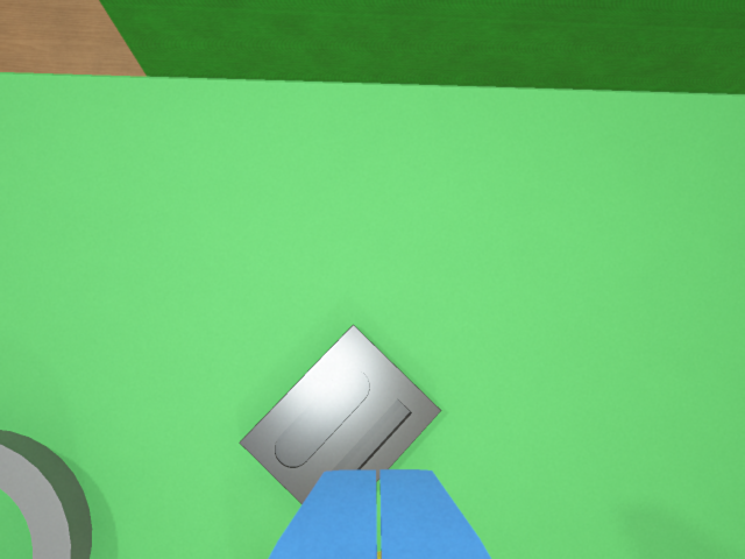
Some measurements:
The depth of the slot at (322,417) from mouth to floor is 0.3cm.
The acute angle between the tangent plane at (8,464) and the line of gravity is 90 deg.
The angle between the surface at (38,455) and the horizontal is 90 deg.
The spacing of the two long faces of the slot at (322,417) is 1.8cm.
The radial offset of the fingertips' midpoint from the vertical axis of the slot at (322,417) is 1.3cm.
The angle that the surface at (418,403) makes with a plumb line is 90 deg.
